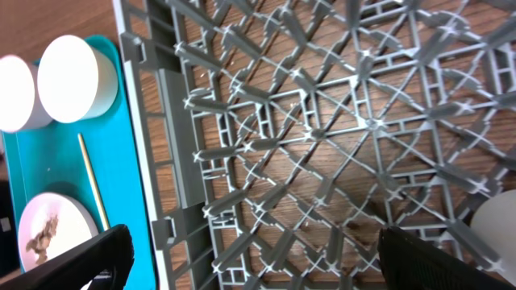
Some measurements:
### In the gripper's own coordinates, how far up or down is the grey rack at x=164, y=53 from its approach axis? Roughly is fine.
0.04 m up

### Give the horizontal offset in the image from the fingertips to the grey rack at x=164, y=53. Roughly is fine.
0.11 m to the left

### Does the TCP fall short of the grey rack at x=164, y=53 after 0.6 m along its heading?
no

